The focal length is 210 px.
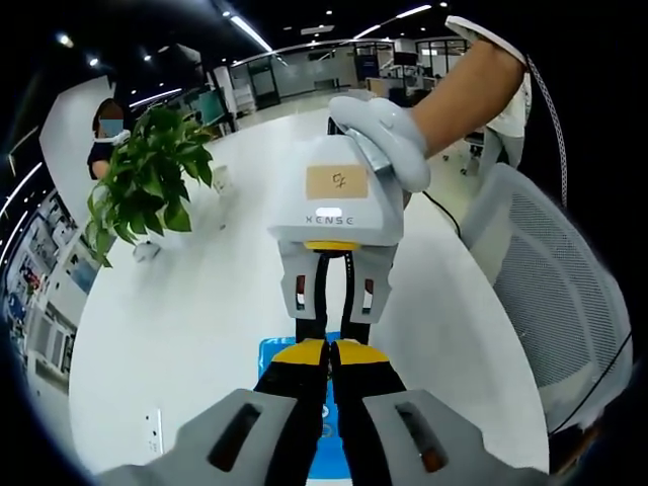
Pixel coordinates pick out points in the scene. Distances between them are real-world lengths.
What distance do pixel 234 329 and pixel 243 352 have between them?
44 millimetres

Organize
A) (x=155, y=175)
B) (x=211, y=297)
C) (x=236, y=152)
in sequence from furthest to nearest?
(x=236, y=152), (x=211, y=297), (x=155, y=175)

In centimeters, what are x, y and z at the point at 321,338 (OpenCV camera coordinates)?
(-0.5, 7.2, 15.4)

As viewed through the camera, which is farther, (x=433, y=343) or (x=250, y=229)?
(x=250, y=229)

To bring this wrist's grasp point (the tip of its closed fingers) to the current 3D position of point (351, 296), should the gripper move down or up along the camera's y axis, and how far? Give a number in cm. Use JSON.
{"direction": "up", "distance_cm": 2.1}

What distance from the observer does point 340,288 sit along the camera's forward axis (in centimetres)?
32.0

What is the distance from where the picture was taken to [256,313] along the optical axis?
309mm

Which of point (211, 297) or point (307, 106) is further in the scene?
point (307, 106)

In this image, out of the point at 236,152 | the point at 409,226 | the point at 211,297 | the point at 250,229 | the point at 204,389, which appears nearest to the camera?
the point at 204,389

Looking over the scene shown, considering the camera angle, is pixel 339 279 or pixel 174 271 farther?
pixel 174 271

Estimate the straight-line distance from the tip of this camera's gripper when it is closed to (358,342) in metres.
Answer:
0.043

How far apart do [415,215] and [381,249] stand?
0.302 meters

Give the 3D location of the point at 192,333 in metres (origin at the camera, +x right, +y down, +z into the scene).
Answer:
(-0.232, 0.153, 0.291)

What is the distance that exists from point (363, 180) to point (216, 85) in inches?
67.50

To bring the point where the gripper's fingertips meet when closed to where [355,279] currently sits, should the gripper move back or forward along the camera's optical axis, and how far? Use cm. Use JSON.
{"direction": "forward", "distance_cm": 3.3}

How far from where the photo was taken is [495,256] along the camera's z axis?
29.8 cm

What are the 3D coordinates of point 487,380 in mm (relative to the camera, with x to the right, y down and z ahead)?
(207, 176, 176)

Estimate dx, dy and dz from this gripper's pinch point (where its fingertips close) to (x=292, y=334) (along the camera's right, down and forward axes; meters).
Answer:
(-0.054, 0.067, 0.162)

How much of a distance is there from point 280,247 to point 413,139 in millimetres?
114

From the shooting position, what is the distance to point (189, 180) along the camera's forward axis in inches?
30.97

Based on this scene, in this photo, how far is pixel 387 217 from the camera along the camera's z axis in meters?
0.089

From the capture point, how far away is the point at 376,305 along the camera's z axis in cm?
14.9

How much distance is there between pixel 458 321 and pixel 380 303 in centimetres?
18.6

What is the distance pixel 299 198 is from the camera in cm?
9.0

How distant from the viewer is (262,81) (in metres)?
4.626

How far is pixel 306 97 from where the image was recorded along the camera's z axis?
5.215 m

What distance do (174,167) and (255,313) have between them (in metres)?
0.340
